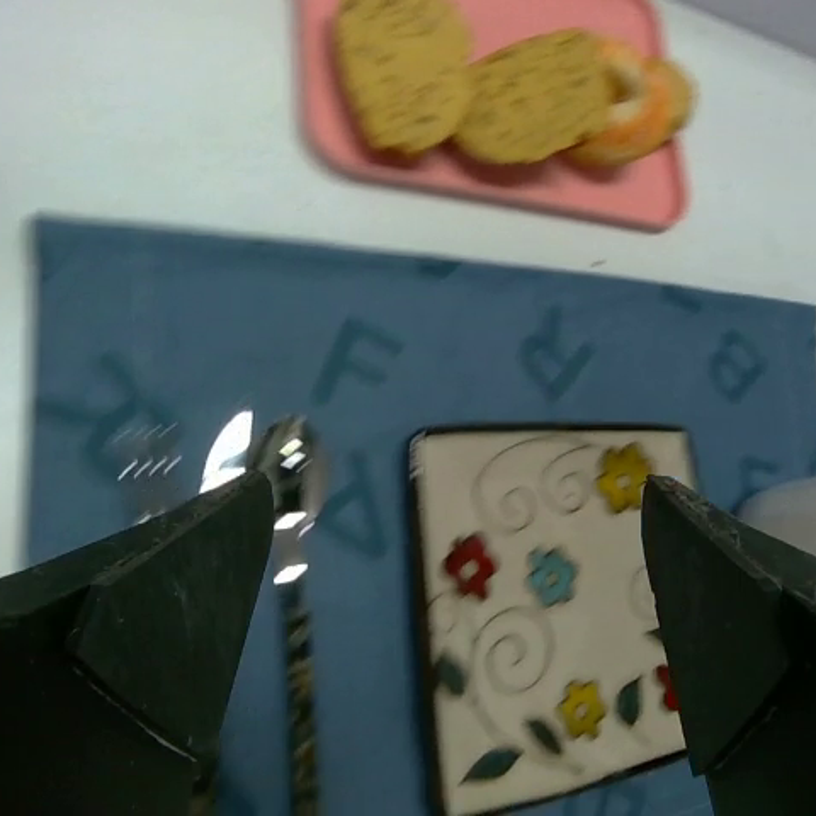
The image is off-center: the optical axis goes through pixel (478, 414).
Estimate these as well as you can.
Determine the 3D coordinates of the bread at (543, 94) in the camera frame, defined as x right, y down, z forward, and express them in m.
(0.042, -0.208, 0.431)
